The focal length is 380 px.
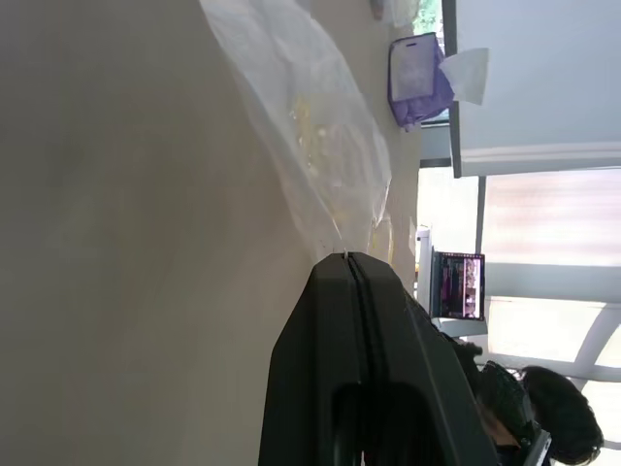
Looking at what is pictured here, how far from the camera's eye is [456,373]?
0.201 feet

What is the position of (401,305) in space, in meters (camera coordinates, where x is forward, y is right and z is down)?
(0.069, 0.016, 0.012)

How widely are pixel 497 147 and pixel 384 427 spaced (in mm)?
1358

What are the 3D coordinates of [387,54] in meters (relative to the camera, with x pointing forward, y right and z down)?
(0.523, 0.106, -0.251)

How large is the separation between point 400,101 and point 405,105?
0.01 meters

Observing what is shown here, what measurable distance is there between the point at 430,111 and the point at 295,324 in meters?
0.54

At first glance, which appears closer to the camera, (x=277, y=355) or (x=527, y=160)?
(x=277, y=355)

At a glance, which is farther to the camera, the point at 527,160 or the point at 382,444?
the point at 527,160

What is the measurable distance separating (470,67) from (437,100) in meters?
0.06

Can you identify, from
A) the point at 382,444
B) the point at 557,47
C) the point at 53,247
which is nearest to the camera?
the point at 382,444

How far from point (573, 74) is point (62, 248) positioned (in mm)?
1164

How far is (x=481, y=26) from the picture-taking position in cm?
88.0

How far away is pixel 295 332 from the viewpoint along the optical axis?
0.225 feet

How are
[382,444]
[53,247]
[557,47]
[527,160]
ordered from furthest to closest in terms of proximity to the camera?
[527,160] → [557,47] → [53,247] → [382,444]

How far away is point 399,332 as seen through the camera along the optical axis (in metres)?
0.06

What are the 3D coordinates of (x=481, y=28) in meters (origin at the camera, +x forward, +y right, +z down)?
(0.882, 0.400, -0.487)

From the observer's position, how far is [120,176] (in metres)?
0.12

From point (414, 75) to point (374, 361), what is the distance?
20.60 inches

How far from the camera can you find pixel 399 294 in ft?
0.23

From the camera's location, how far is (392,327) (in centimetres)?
6.4

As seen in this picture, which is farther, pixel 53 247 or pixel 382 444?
pixel 53 247

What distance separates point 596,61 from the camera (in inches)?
35.07

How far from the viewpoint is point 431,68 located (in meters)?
0.50
